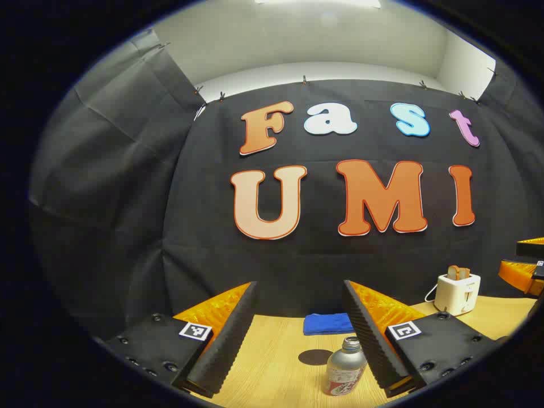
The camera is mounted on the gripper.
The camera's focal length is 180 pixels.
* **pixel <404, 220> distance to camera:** 0.45 m.
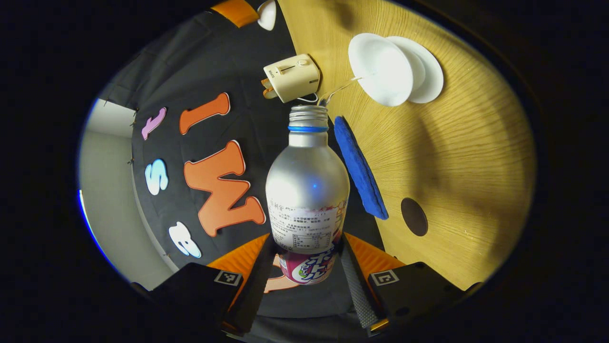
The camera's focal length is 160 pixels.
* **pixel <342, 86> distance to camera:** 0.27 m.
